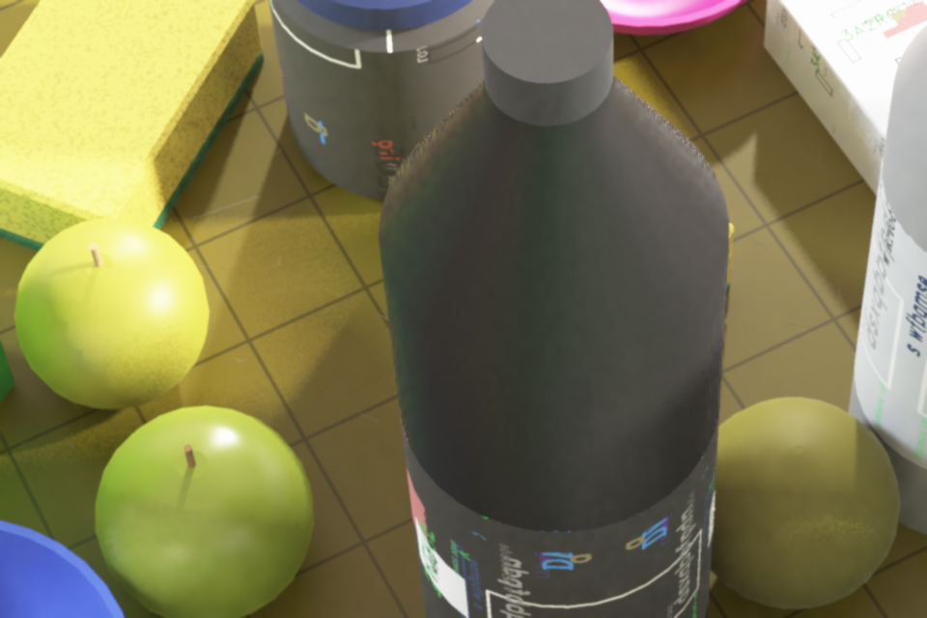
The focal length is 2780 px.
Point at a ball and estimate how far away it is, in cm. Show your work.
Pixel: (800, 503)
Edge pixels: (800, 607), (813, 400)
Span in pixels = sqrt((813 - 800)^2 + (607 - 400)^2) = 207 px
Physical span ≈ 6.4 cm
Depth = focal length * physical span / span in pixels = 2780 * 6.4 / 207 = 86.0 cm
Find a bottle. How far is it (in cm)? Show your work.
Pixel: (557, 335)
Edge pixels: (387, 309), (724, 309)
Span in pixels = 724 - 387 = 337 px
Physical span ≈ 8.5 cm
Depth = focal length * physical span / span in pixels = 2780 * 8.5 / 337 = 70.1 cm
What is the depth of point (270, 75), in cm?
102.4
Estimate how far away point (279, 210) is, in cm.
99.0
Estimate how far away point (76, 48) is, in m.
0.986
